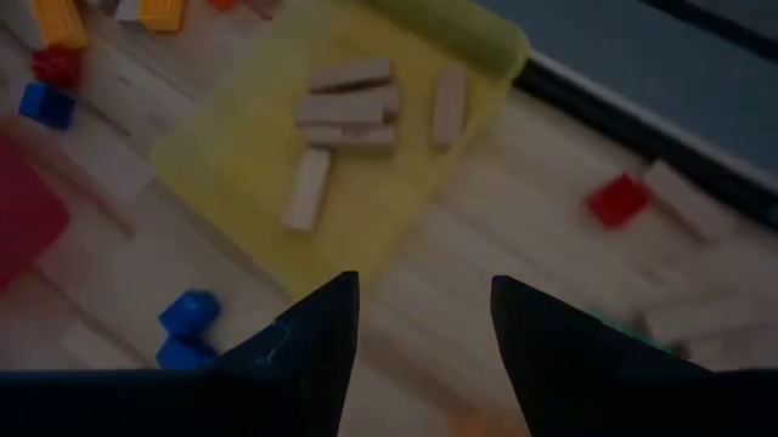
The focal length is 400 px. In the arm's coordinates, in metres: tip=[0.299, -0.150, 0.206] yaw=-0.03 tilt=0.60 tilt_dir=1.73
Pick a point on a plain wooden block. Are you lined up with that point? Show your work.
Plain wooden block: pixel (300, 214)
Spot straight below the gripper: (440, 304)
Offset right in the picture ≈ -0.114 m
Offset up in the picture ≈ 0.074 m
Picture right, in the arm's axes = (cos(yaw), sin(yaw)) = (cos(-0.03), sin(-0.03)) = (1.000, -0.030)
Picture up, in the arm's axes = (-sin(yaw), cos(yaw)) = (0.030, 1.000)
Move = offset right × picture right + offset up × picture up = -0.114 × (1.000, -0.030) + 0.074 × (0.030, 1.000) = (-0.112, 0.077) m
Target = tip + move = (0.299, -0.150) + (-0.112, 0.077) = (0.187, -0.073) m
Length of the move = √((-0.112)² + 0.077²) = 0.136 m
Lined up (within 0.02 m)? 0.136 ≥ 0.02, so no
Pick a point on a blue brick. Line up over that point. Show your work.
Blue brick: pixel (46, 105)
Spot straight below the gripper: (440, 304)
Offset right in the picture ≈ -0.360 m
Offset up in the picture ≈ 0.180 m
Picture right, in the arm's axes = (cos(yaw), sin(yaw)) = (cos(-0.03), sin(-0.03)) = (1.000, -0.030)
Picture up, in the arm's axes = (-sin(yaw), cos(yaw)) = (0.030, 1.000)
Move = offset right × picture right + offset up × picture up = -0.360 × (1.000, -0.030) + 0.180 × (0.030, 1.000) = (-0.355, 0.191) m
Target = tip + move = (0.299, -0.150) + (-0.355, 0.191) = (-0.056, 0.041) m
Length of the move = √((-0.355)² + 0.191²) = 0.403 m
Lined up already (within 0.02 m)? 0.403 ≥ 0.02, so no
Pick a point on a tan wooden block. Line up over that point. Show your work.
Tan wooden block: pixel (366, 72)
Spot straight below the gripper: (440, 304)
Offset right in the picture ≈ -0.061 m
Offset up in the picture ≈ 0.204 m
Picture right, in the arm's axes = (cos(yaw), sin(yaw)) = (cos(-0.03), sin(-0.03)) = (1.000, -0.030)
Picture up, in the arm's axes = (-sin(yaw), cos(yaw)) = (0.030, 1.000)
Move = offset right × picture right + offset up × picture up = -0.061 × (1.000, -0.030) + 0.204 × (0.030, 1.000) = (-0.055, 0.206) m
Target = tip + move = (0.299, -0.150) + (-0.055, 0.206) = (0.244, 0.056) m
Length of the move = √((-0.055)² + 0.206²) = 0.213 m
Lined up already (within 0.02 m)? 0.213 ≥ 0.02, so no
